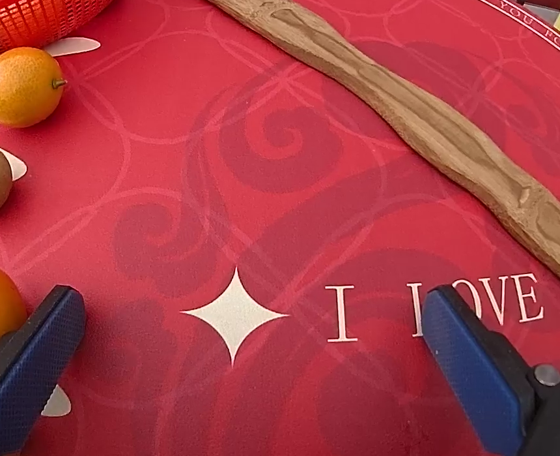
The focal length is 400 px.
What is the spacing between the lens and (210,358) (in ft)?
0.362

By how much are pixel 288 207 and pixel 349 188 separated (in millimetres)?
23

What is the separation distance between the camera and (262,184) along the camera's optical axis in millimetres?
139

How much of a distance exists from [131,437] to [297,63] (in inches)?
6.33

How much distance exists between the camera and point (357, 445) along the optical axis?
0.101m

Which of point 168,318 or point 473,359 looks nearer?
point 473,359

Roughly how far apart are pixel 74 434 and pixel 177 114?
0.401 feet

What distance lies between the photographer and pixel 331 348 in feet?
0.375

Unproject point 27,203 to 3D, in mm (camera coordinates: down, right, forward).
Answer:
(-7, -93, 127)

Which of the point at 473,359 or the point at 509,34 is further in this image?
the point at 509,34

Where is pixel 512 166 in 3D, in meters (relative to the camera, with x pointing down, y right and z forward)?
(-0.022, 0.095, 0.142)

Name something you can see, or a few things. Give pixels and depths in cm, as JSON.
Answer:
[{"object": "red counter", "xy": [262, 415], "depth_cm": 10.4}]

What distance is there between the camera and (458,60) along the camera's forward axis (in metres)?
0.184

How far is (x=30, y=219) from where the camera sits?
0.407 feet

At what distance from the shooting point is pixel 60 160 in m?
0.137

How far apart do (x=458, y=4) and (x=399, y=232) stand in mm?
185

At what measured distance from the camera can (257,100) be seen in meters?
0.158
